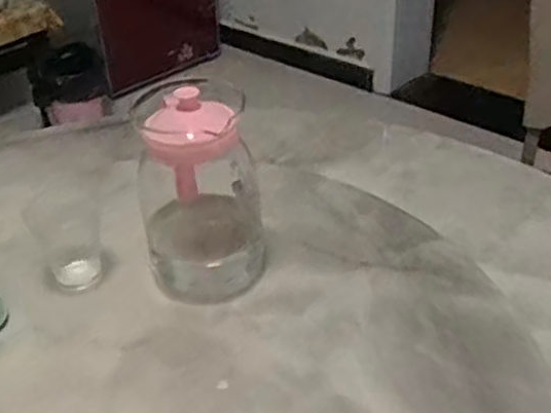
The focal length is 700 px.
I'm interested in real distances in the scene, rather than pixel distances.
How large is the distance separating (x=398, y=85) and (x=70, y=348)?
2.111 m

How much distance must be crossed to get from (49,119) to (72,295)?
1779 mm

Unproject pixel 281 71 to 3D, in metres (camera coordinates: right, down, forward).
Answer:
(0.023, -0.568, 2.945)

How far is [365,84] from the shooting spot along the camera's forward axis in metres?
2.676

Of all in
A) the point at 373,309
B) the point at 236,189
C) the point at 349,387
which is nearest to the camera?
the point at 349,387

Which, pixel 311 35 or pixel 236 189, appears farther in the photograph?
pixel 311 35

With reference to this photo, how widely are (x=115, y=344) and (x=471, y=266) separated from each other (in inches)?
14.53

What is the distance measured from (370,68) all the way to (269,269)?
1985 mm

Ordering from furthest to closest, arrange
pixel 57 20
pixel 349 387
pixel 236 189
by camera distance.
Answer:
pixel 57 20
pixel 236 189
pixel 349 387

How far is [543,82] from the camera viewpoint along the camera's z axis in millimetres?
1439

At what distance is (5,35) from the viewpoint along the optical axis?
7.427ft

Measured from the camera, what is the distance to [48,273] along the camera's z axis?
73.1cm

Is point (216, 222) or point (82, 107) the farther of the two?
point (82, 107)

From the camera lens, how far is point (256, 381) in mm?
625

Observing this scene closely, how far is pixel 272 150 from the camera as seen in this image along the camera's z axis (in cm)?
102.7

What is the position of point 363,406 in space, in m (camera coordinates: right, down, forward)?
(0.075, 0.172, 0.605)

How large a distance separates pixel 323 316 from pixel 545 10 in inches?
37.21

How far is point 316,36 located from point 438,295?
7.079 feet

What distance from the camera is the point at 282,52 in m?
2.878

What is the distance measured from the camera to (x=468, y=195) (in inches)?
34.85

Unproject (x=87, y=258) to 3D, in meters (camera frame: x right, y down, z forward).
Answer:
(-0.204, 0.057, 0.755)

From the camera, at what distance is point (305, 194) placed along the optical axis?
84.3 cm

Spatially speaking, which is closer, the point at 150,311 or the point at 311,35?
the point at 150,311
